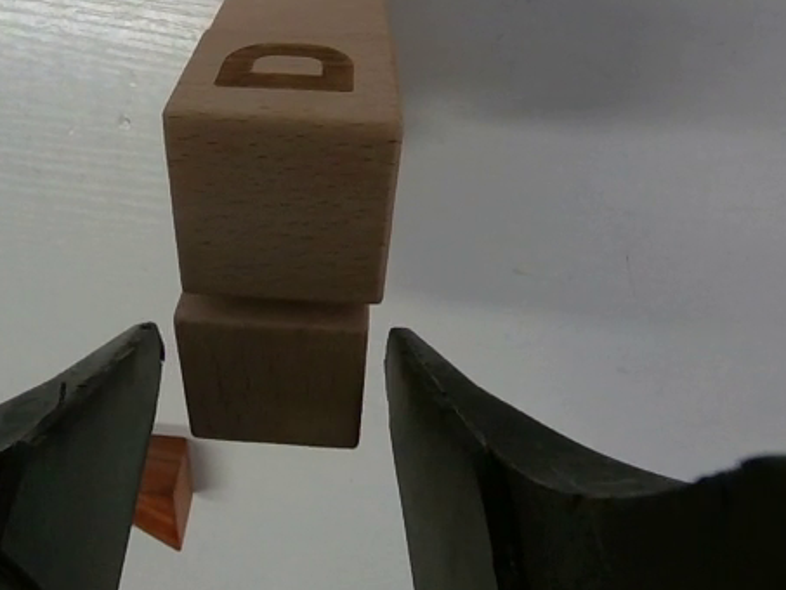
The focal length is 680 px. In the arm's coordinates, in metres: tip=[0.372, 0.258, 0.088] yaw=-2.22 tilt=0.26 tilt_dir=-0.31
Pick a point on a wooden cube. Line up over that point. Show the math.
Wooden cube: at (271, 370)
Going straight down, the gripper lands at: (301, 176)
Offset right in the image: about 0.005 m, after correcting for the viewing angle (in raw pixels, the point is left of the landing spot)
Offset up in the image: about 0.024 m, after correcting for the viewing angle (in raw pixels, the point is below the landing spot)
Image right, in the arm's axes = (cos(yaw), sin(yaw)) = (cos(-2.22), sin(-2.22)) = (-0.605, -0.797)
Image up, in the arm's axes = (-sin(yaw), cos(yaw)) = (0.797, -0.605)
Move = offset right * image right + offset up * image up = 0.005 * (-0.605, -0.797) + 0.024 * (0.797, -0.605) = (0.016, -0.019) m
Target = tip + move = (0.372, 0.258) + (0.016, -0.019) = (0.388, 0.239) m
Distance to move = sqrt(0.016^2 + (-0.019)^2) = 0.025 m
Already lined up (within 0.02 m)? 0.025 >= 0.02, so no
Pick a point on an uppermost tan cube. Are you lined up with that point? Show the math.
Uppermost tan cube: at (283, 113)
Going straight down, the gripper lands at: (301, 176)
Offset right in the image: about 0.008 m, after correcting for the viewing angle (in raw pixels, the point is left of the landing spot)
Offset up in the image: about 0.067 m
Image right, in the arm's axes = (cos(yaw), sin(yaw)) = (cos(-2.22), sin(-2.22)) = (-0.605, -0.797)
Image up, in the arm's axes = (-sin(yaw), cos(yaw)) = (0.797, -0.605)
Move = offset right * image right + offset up * image up = 0.008 * (-0.605, -0.797) + 0.067 * (0.797, -0.605) = (0.049, -0.047) m
Target = tip + move = (0.372, 0.258) + (0.049, -0.047) = (0.421, 0.211) m
Distance to move = sqrt(0.049^2 + (-0.047)^2) = 0.068 m
Lined up (within 0.02 m)? 0.068 >= 0.02, so no
